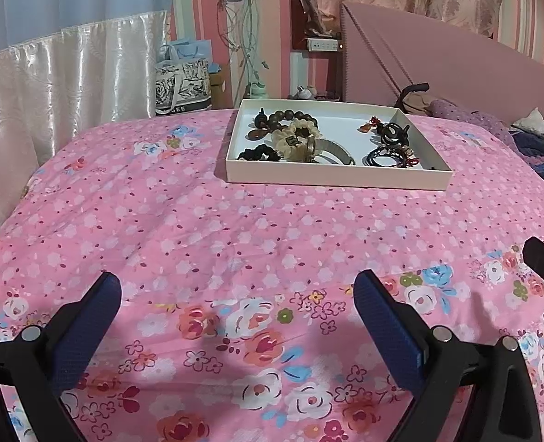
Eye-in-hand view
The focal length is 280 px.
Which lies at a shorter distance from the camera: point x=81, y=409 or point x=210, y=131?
point x=81, y=409

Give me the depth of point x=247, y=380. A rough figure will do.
~19 centimetres

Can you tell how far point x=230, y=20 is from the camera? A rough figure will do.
~104 centimetres

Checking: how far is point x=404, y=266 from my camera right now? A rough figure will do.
~27 centimetres

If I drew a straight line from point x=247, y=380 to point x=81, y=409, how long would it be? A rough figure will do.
~14 centimetres

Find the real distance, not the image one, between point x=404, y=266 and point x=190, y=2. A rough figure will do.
~132 centimetres

